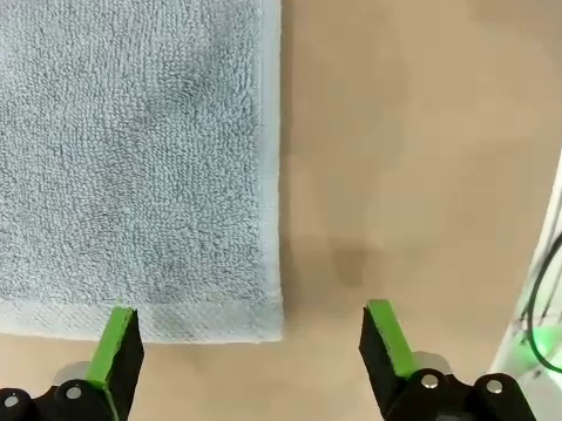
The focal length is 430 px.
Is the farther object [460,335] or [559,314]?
[559,314]

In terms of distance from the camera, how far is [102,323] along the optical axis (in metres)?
0.160

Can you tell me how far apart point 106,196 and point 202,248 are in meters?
0.039

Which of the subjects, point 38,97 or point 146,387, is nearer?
point 38,97

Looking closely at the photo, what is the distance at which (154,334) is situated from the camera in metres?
0.164

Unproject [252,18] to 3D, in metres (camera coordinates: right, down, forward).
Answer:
(-0.008, -0.058, 0.119)

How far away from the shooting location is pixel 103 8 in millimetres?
113

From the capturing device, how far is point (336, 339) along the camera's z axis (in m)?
0.170

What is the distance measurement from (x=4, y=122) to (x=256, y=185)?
92 millimetres

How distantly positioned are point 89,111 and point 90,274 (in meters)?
0.063

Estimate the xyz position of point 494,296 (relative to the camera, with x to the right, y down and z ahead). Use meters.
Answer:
(0.094, 0.037, 0.168)

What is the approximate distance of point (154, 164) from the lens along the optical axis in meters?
0.135

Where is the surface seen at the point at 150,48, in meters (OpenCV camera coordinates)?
(-0.040, -0.050, 0.120)

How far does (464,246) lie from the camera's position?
0.514 ft

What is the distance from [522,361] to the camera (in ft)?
1.219

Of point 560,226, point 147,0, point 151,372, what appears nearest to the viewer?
point 147,0

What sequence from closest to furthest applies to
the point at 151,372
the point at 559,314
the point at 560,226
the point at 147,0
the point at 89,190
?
the point at 147,0 → the point at 89,190 → the point at 151,372 → the point at 560,226 → the point at 559,314

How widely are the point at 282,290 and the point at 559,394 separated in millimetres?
366

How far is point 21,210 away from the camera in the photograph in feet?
0.453

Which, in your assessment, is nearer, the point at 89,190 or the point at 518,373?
the point at 89,190

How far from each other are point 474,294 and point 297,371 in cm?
8.3

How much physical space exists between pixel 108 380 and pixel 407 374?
3.08 inches

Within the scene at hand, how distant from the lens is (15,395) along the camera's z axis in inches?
3.31
